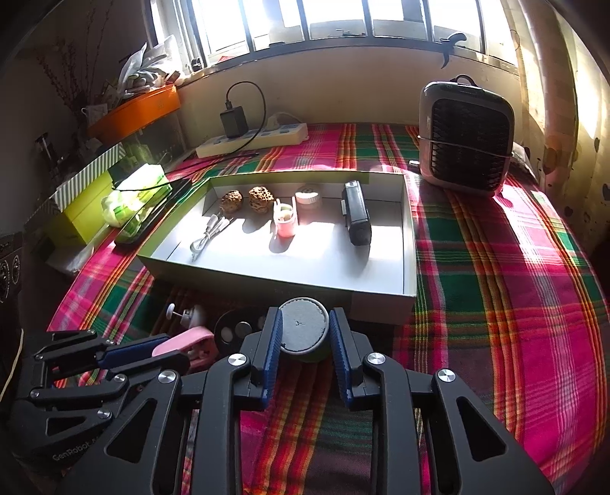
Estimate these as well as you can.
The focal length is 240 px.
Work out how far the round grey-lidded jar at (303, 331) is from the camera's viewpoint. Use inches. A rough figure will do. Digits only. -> 5
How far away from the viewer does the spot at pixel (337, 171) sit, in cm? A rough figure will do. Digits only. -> 23
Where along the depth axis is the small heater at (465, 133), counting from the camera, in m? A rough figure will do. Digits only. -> 0.18
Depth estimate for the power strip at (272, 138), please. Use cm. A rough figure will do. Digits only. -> 41
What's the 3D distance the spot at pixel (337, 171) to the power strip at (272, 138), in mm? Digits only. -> 247
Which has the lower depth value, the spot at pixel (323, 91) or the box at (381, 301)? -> box at (381, 301)
